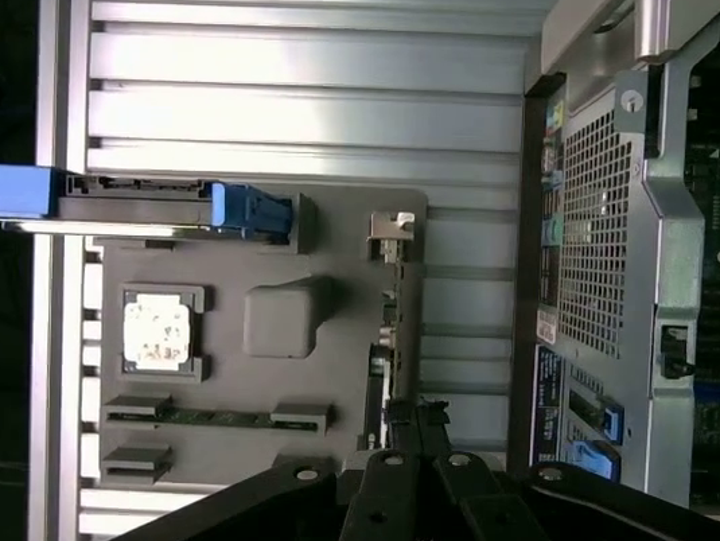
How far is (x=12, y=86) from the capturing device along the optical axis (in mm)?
1214

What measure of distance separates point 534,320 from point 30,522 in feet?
1.244

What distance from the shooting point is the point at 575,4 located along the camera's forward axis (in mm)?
244

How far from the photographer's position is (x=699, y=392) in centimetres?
33.2

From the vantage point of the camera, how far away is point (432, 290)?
0.362 meters

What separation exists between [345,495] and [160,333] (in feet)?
0.918

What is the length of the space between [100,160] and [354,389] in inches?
9.35

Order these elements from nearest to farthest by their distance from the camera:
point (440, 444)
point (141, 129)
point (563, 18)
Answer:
point (440, 444)
point (563, 18)
point (141, 129)

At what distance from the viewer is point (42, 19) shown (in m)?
0.371

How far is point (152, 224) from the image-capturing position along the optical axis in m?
0.215

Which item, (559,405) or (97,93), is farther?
(97,93)

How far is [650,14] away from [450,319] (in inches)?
8.63

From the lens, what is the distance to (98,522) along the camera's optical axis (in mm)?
385

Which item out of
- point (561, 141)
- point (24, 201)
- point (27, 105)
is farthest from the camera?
point (27, 105)

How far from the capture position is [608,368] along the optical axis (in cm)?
22.8

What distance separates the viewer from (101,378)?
371 millimetres

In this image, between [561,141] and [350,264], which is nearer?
[561,141]

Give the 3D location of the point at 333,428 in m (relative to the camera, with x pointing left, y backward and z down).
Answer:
(0.018, -0.365, 0.108)

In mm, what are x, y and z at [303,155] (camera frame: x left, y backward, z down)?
(38, -364, -79)

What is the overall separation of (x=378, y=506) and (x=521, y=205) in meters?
0.282

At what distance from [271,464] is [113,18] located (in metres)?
0.327

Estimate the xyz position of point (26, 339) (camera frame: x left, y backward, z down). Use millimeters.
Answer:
(762, -1241, 159)
